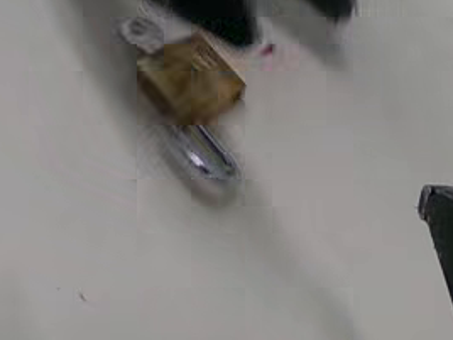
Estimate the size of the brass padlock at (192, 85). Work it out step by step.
True size ≈ 2.6 cm
Edges: (163, 49), (217, 115)
Size in the image = √((217 - 163)² + (115 - 49)²) = 85 px
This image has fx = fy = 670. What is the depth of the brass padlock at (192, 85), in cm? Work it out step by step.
Depth = focal length · true size / size in the image = 670 · 2.6 / 85 = 20.5 cm
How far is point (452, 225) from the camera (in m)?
0.095
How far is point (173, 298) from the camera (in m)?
0.168
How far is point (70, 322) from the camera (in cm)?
16.1
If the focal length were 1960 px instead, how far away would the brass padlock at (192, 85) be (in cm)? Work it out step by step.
Depth = focal length · true size / size in the image = 1960 · 2.6 / 85 = 60.0 cm
